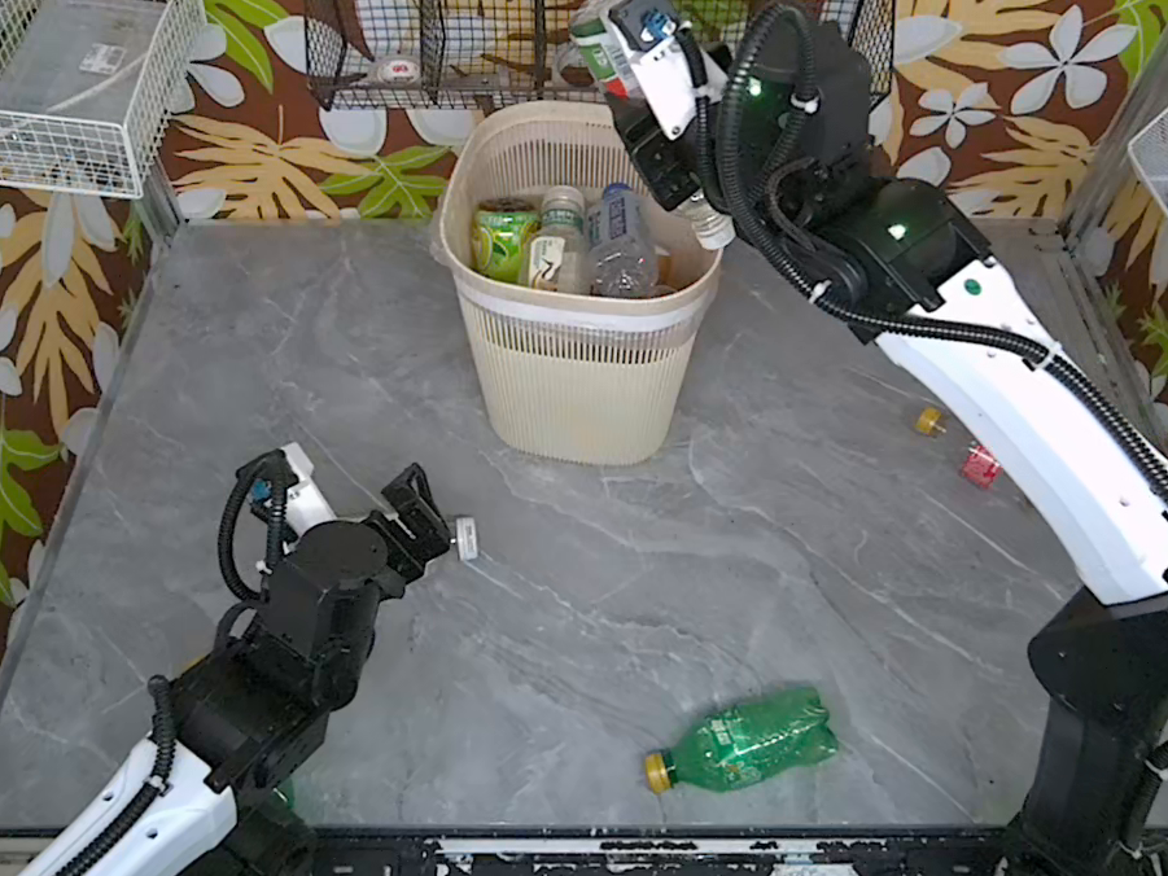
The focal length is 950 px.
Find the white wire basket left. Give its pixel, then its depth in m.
(60, 61), 0.870 m
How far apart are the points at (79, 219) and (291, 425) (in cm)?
33.3
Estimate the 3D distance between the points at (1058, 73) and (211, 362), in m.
1.030
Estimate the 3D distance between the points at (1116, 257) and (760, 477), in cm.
57.2
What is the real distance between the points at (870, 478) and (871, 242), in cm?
57.1
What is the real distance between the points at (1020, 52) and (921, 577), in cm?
58.6
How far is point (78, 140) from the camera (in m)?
0.783
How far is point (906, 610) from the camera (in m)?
0.911
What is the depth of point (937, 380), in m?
0.507
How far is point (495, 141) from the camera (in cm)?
91.8
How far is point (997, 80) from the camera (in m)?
1.094
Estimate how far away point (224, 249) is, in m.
1.211
